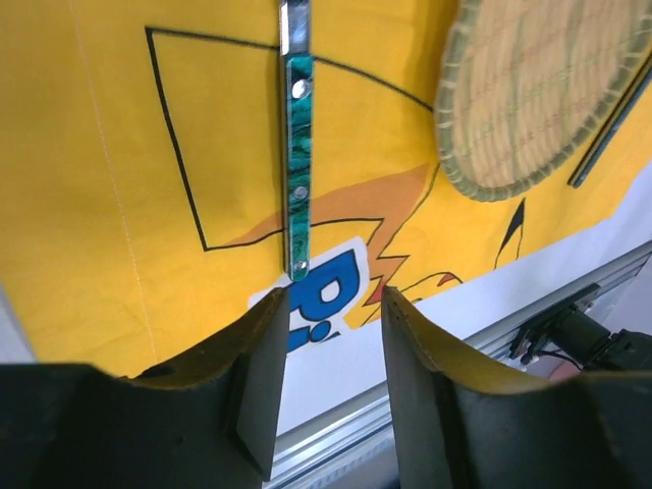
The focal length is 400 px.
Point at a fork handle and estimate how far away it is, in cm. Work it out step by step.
Location: (296, 163)
Edges: (284, 167), (310, 167)
Span in the image = 310 - 284 = 26 px
True span ≈ 1.2 cm
Depth = focal length * true span / span in the image = 400 * 1.2 / 26 = 18.5 cm
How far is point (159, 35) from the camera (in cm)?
12.1
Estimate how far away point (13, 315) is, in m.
0.146
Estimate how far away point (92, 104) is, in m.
0.121
